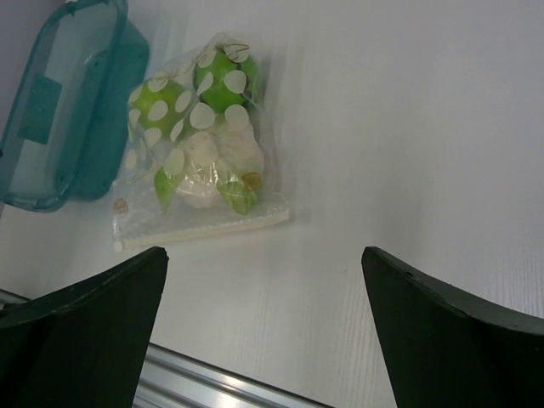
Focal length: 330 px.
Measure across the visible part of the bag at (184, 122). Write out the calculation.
Real size ≈ 22.6 cm
Edge pixels: (174, 61), (203, 235)
Size in pixels = √((203 − 174)² + (235 − 61)²) = 176 px
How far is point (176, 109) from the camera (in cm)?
39.8
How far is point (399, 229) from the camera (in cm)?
32.1
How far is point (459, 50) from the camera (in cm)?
33.3
